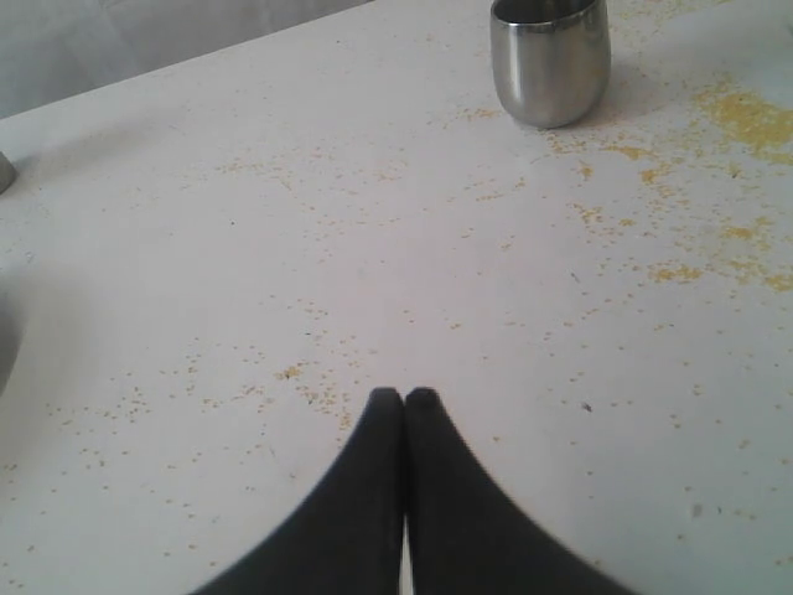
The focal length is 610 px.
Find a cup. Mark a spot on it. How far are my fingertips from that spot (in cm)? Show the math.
Where the fingertips would meet: at (403, 432), depth ≈ 12.0 cm
Cup: at (552, 46), depth ≈ 35.8 cm
Ahead = object depth - fingertip depth = 35.8 - 12.0 = 23.8 cm
Right of the fingertips ≈ 9.0 cm
Down from the fingertips ≈ -16.2 cm
Total distance = √(ahead² + right² + down²) = √(23.8² + 9.0² + (-16.2)²) = 30.2 cm
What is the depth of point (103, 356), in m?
0.352
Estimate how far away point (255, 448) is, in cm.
27.9
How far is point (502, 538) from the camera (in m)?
0.069
